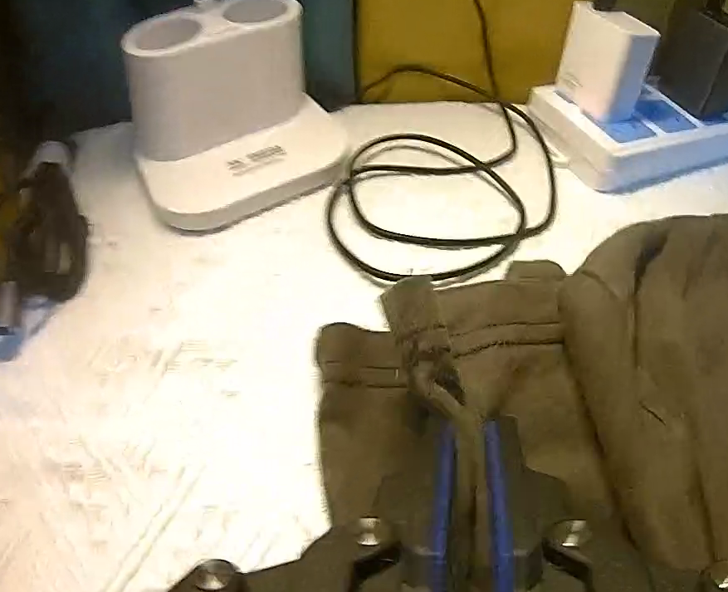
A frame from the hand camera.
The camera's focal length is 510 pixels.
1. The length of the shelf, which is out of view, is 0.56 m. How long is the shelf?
The shelf is 0.56 m long.
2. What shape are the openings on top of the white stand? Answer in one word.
Oval
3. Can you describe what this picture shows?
A gripper with blue-lined jaws is at a piece of olive-brown clothing on a white table, with a white two-hole stand, a looped black cable and a power strip with plugs behind it.
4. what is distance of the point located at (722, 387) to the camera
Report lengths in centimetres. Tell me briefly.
I'd estimate 13.8 cm.
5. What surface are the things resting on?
A white textured tabletop
